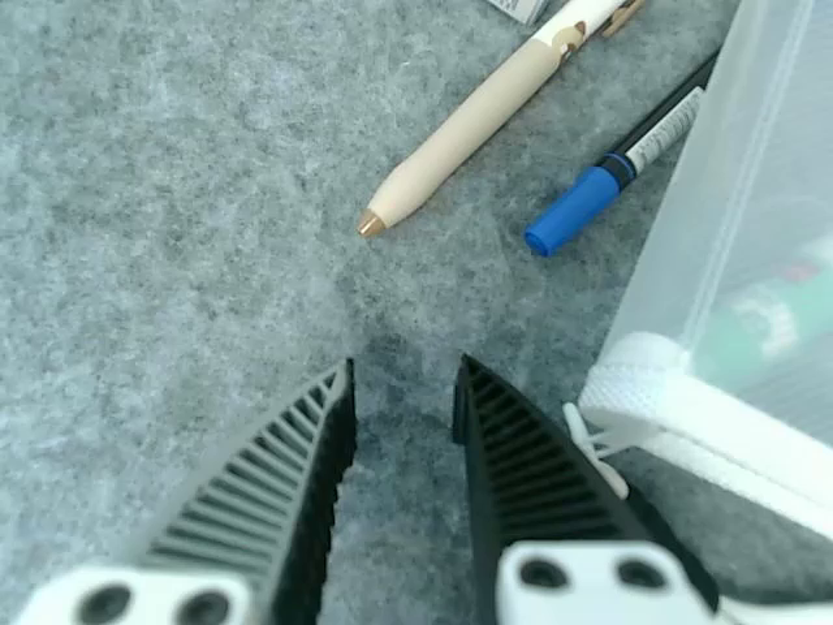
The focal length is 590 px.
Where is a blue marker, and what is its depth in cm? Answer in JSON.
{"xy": [600, 185], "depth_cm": 13.8}
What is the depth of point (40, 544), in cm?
13.1
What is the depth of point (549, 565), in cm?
7.8
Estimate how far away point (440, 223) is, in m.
0.144
